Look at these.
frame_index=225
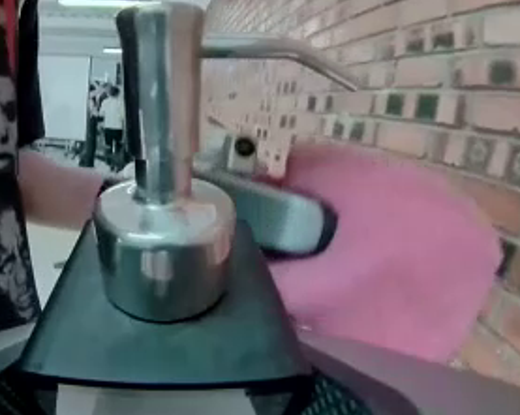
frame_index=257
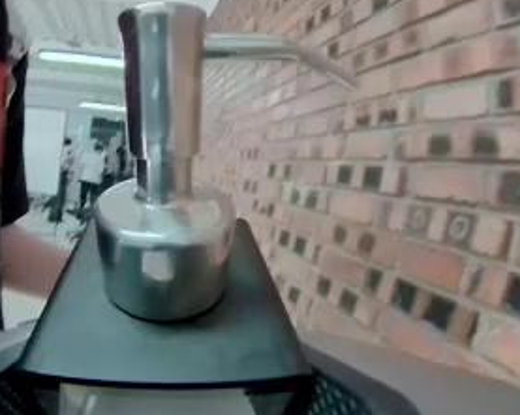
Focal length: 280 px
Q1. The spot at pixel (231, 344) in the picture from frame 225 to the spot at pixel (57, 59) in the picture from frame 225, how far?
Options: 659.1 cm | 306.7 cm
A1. 306.7 cm

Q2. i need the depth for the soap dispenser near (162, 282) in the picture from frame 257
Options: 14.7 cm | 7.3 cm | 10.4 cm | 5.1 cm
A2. 7.3 cm

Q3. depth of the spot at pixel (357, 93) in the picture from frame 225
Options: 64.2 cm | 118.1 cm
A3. 64.2 cm

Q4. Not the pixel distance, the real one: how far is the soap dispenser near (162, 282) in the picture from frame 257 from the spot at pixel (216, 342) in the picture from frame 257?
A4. 2.3 cm.

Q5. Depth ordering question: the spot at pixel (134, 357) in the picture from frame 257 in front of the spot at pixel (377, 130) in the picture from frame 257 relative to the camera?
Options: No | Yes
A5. Yes

